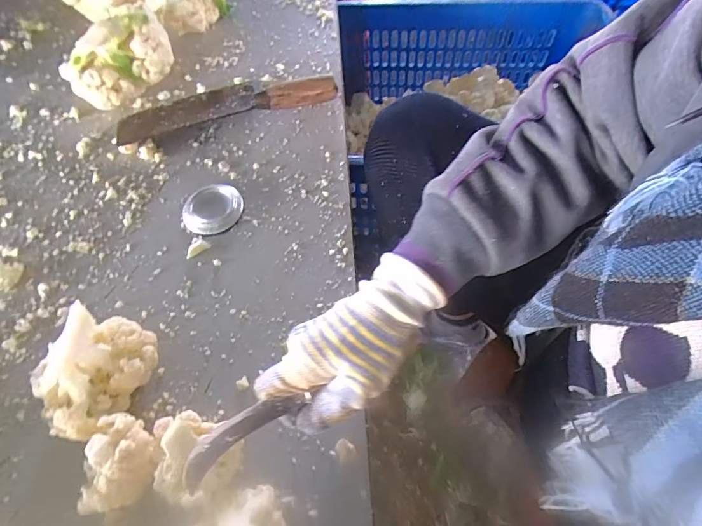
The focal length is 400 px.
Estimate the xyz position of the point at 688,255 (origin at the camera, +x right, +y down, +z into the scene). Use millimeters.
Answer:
(126, -3, 150)

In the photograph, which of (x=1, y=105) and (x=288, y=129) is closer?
(x=288, y=129)

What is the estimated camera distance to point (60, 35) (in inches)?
24.15

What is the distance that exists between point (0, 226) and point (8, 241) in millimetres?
26

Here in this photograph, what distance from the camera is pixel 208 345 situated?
365 millimetres

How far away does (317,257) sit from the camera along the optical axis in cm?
40.2

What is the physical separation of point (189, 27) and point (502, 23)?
494 millimetres

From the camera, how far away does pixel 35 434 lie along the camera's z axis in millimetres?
338

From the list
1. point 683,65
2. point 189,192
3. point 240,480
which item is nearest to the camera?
point 683,65

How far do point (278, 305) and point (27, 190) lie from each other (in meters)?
0.341

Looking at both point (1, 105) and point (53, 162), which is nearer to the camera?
point (53, 162)

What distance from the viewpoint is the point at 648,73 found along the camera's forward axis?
22.9 centimetres

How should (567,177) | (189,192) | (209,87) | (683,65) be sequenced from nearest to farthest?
1. (683,65)
2. (567,177)
3. (189,192)
4. (209,87)

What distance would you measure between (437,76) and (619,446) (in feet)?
2.429

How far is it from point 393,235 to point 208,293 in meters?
0.188

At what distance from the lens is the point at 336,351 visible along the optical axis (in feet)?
0.835

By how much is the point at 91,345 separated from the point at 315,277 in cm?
18.9

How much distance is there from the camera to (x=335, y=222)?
0.421 metres

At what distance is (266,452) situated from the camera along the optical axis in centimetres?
31.2

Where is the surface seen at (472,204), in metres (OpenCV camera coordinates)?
(0.080, -0.038, 0.266)

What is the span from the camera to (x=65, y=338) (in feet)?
0.960

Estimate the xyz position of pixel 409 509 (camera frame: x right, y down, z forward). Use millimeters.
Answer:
(75, 319, 521)

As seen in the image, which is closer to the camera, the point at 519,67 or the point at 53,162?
the point at 53,162
